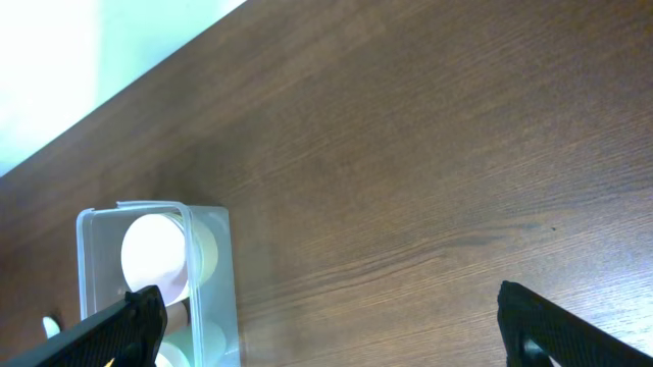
1. i need the depth for the spot at (x=532, y=60)
The camera is 0.350 m from the spot at (x=532, y=60).
2. How far is the spot at (x=36, y=121) located from the spot at (x=488, y=75)?
About 0.680 m, straight-line.
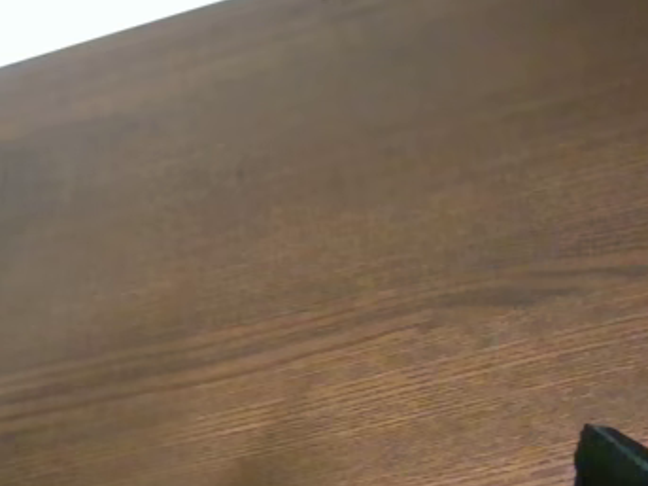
3. i need the depth for the spot at (x=390, y=460)
The camera is 0.238 m from the spot at (x=390, y=460).
4. How far is the spot at (x=458, y=121) located from the spot at (x=318, y=396)?
About 0.201 m, straight-line.
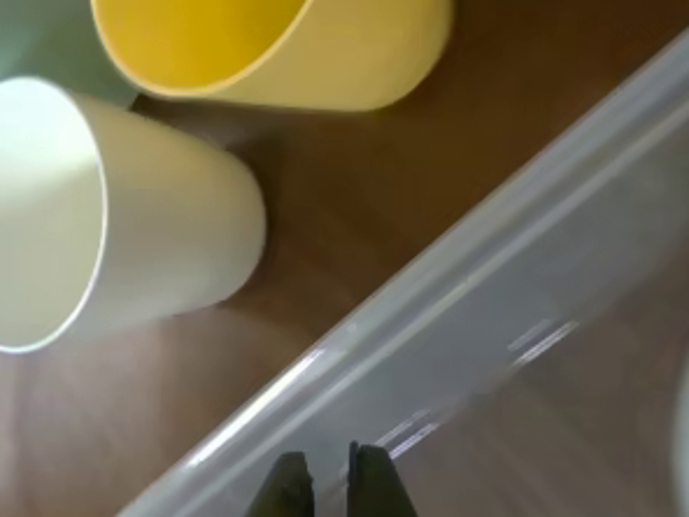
5. i need the depth for the spot at (x=317, y=91)
The camera is 0.198 m from the spot at (x=317, y=91).
6. How far is the spot at (x=317, y=91) located from the spot at (x=364, y=480)?
About 0.135 m, straight-line.
